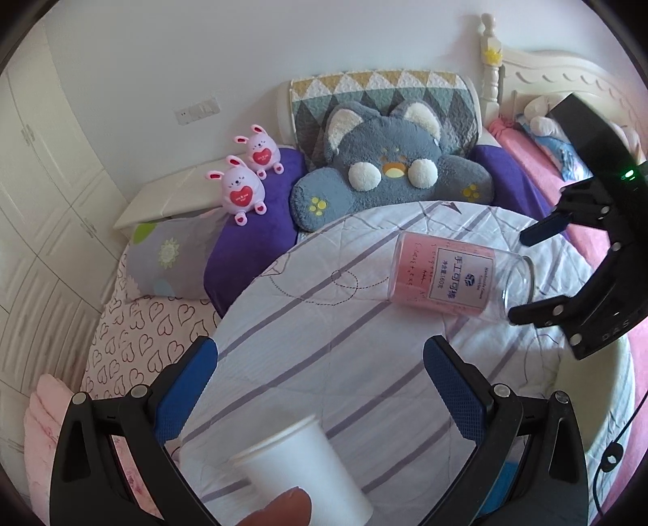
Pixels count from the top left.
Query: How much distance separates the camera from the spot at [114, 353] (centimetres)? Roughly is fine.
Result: 76 cm
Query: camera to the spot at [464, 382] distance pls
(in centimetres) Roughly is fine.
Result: 7 cm
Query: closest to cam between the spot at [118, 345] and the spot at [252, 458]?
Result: the spot at [252, 458]
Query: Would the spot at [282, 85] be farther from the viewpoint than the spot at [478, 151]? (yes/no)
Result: yes
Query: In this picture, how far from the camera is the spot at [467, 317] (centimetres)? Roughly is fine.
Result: 21 cm
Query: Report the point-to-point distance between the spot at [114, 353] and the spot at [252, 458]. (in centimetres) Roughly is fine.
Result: 109 cm
